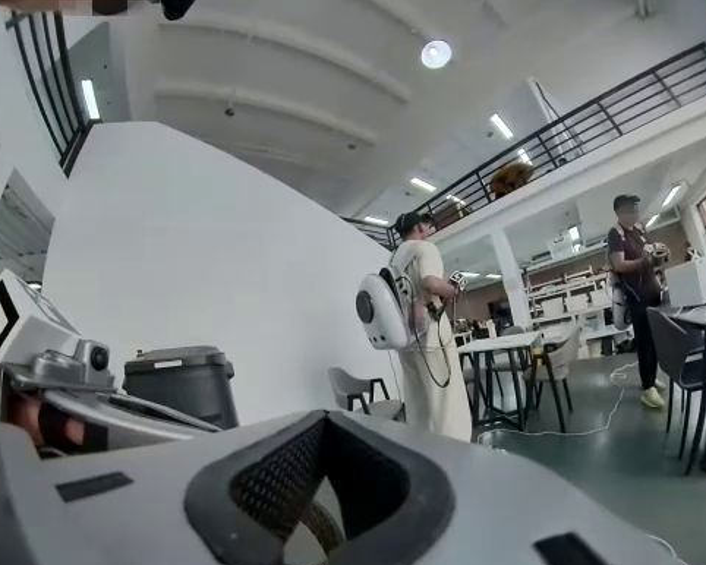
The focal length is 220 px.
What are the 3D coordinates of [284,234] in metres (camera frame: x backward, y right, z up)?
(-2.053, -0.651, 0.467)

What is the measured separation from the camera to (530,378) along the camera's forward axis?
137.5 cm

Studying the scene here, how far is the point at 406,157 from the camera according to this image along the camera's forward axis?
497.6 cm

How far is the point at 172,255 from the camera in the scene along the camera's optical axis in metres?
1.385

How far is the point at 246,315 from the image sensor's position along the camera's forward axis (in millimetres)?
1643

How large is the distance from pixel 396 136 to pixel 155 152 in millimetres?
5107

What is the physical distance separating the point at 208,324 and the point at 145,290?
1.769 feet

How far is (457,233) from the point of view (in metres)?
3.868

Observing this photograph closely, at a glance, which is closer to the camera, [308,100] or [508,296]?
[508,296]

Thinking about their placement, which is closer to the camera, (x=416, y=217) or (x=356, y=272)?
(x=416, y=217)

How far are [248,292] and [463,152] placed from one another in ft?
21.333

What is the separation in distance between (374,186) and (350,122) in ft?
5.925

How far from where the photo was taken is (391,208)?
23.789 feet

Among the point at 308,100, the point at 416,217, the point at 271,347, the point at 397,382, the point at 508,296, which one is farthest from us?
the point at 308,100

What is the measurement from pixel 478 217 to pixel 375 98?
3.364 meters

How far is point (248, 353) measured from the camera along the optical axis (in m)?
1.578

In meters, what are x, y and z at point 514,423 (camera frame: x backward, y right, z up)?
(-1.422, 1.368, -1.130)

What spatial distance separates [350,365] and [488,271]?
20.145ft

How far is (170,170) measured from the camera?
1528mm

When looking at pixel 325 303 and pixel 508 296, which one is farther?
pixel 508 296

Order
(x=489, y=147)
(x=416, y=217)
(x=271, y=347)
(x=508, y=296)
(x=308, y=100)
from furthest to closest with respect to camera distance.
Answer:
(x=489, y=147), (x=308, y=100), (x=508, y=296), (x=271, y=347), (x=416, y=217)

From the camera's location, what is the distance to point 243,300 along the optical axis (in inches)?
65.31

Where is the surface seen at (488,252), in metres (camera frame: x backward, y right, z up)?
(-5.320, 3.497, 0.801)
